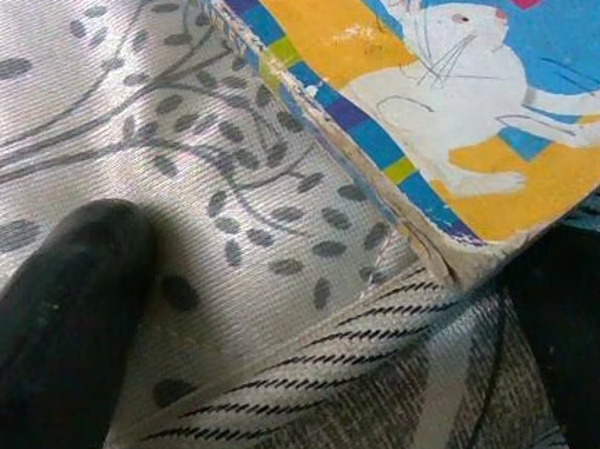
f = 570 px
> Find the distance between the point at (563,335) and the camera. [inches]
I'd say 3.2in.
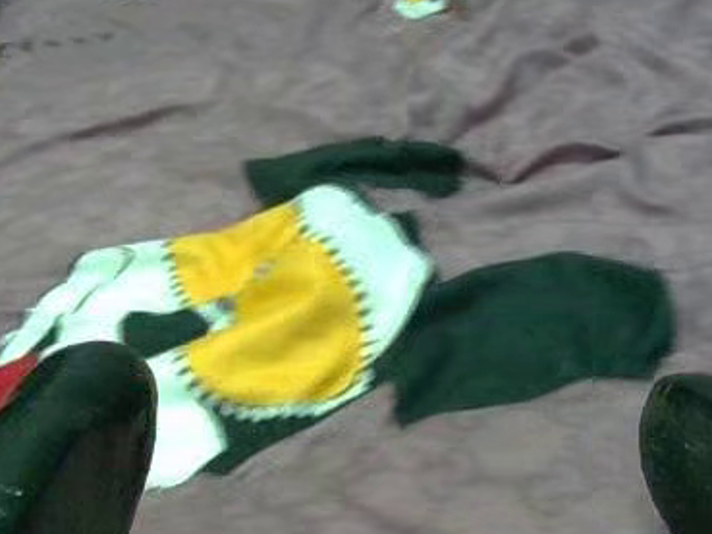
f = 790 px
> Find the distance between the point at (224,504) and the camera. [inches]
I'd say 8.3in.
